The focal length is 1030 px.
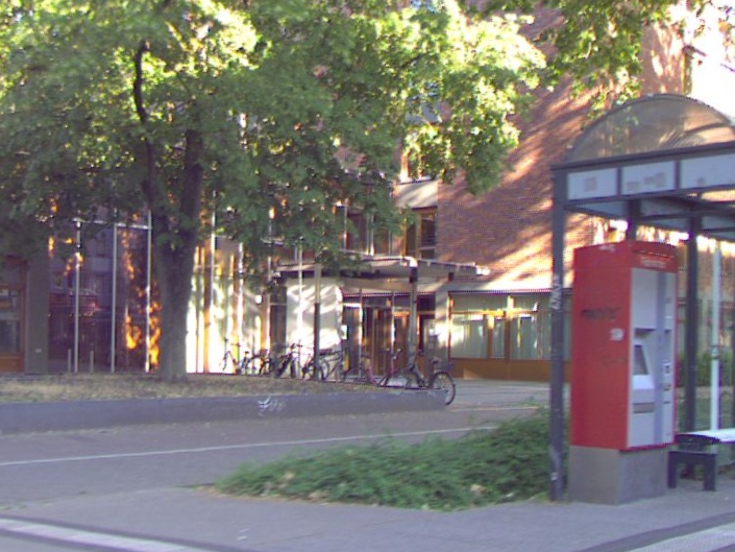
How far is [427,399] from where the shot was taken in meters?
21.3

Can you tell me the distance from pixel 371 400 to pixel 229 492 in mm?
11118

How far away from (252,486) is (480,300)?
32456 mm

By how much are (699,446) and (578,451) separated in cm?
152

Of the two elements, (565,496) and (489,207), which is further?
(489,207)

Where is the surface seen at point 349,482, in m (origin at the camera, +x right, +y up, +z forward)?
(-0.15, -1.60, 8.46)

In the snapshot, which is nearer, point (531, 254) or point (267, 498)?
point (267, 498)

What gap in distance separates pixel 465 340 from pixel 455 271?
635cm

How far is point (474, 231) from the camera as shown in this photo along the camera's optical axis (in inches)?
1527

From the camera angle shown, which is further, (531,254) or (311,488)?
(531,254)

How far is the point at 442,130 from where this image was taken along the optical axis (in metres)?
22.5

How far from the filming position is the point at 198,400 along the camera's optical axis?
1613cm

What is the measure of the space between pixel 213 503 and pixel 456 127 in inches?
621

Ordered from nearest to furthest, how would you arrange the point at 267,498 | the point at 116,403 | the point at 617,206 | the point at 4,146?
the point at 267,498, the point at 617,206, the point at 116,403, the point at 4,146

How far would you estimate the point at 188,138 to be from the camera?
21.6m

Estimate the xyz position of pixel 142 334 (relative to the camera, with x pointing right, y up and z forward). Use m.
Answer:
(-6.74, -1.67, 30.75)

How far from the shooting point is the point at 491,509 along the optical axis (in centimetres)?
756

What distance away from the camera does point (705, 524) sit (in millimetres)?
7347

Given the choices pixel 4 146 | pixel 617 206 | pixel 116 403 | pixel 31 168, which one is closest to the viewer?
pixel 617 206

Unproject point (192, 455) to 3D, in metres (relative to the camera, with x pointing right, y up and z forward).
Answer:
(-1.99, -1.99, 11.76)

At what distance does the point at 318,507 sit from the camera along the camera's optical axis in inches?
301

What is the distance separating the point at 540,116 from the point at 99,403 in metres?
26.7

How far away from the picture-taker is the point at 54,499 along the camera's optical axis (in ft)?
26.6
